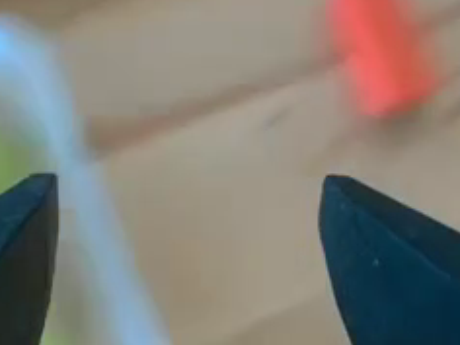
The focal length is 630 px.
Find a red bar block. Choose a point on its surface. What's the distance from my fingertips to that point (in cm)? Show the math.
Where the fingertips would meet: pixel (201, 207), depth ≈ 11.0 cm
Red bar block: pixel (379, 39), depth ≈ 28.7 cm
Forward = object depth - fingertip depth = 28.7 - 11.0 = 17.7 cm
Right of the fingertips ≈ 9.8 cm
Down from the fingertips ≈ -4.5 cm
Total distance = sqrt(forward^2 + right^2 + down^2) = sqrt(17.7^2 + 9.8^2 + (-4.5)^2) = 20.7 cm
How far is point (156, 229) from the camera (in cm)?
26.3
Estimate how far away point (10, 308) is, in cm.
7.7
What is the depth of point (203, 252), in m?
0.266
